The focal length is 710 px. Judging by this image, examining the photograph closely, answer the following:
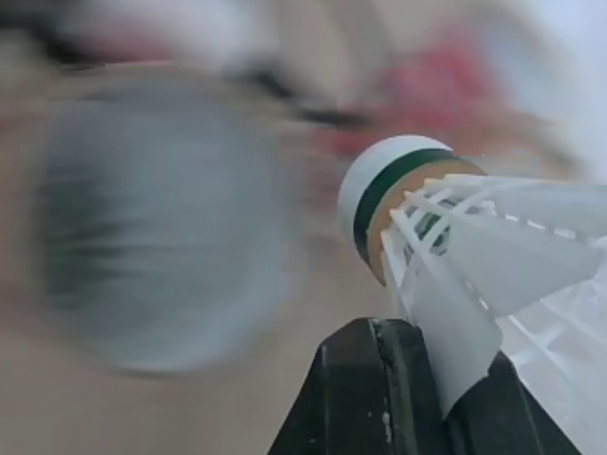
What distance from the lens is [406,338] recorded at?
7.8 cm

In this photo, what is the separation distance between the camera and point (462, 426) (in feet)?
0.21

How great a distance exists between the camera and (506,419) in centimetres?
6.5

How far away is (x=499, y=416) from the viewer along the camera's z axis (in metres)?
0.07

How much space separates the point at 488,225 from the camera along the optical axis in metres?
0.09

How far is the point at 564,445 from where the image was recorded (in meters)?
0.07

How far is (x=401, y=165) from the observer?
0.12 m

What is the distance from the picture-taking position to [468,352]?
73mm
